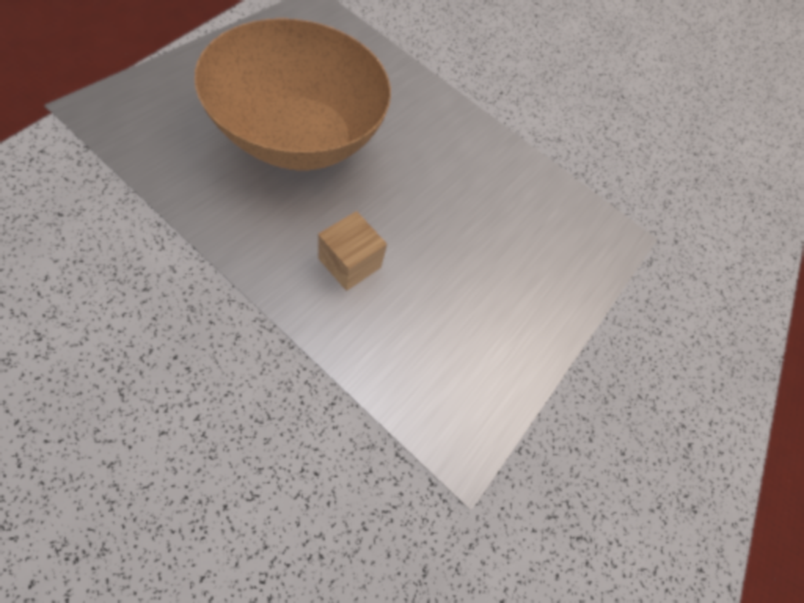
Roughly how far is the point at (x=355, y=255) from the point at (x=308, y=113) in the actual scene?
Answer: 6.4 in
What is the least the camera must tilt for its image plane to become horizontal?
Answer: 27°
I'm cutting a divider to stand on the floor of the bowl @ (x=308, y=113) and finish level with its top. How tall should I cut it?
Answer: 1.9 in
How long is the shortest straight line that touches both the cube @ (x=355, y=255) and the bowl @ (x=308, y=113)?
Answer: 1.6 in
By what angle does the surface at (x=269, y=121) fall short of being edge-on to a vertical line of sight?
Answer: 90°
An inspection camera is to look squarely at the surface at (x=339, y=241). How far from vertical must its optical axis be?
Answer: 1°
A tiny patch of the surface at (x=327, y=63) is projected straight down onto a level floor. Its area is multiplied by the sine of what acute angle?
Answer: 31°
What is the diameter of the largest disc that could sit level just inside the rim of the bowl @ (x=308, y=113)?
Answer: 5.3 in
